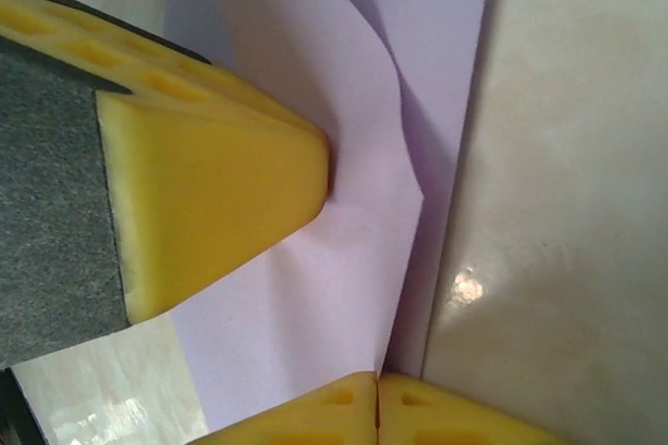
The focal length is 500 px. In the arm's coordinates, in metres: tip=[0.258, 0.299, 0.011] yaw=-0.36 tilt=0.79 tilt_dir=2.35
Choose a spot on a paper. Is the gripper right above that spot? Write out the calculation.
Paper: at (303, 318)
Going straight down, the gripper lands at: (386, 394)
Error right in the picture ≈ -0.023 m
Error up in the picture ≈ 0.011 m
Picture right, in the arm's axes = (cos(yaw), sin(yaw)) = (cos(-0.36), sin(-0.36)) = (0.936, -0.352)
Picture up, in the arm's axes = (-sin(yaw), cos(yaw)) = (0.352, 0.936)
Move = error right * picture right + error up * picture up = -0.023 * (0.936, -0.352) + 0.011 * (0.352, 0.936) = (-0.018, 0.018) m
New position = tip + move = (0.258, 0.299) + (-0.018, 0.018) = (0.240, 0.317) m
Distance to move = sqrt((-0.018)^2 + 0.018^2) = 0.025 m
Lined up (within 0.02 m)? 0.025 >= 0.02, so no
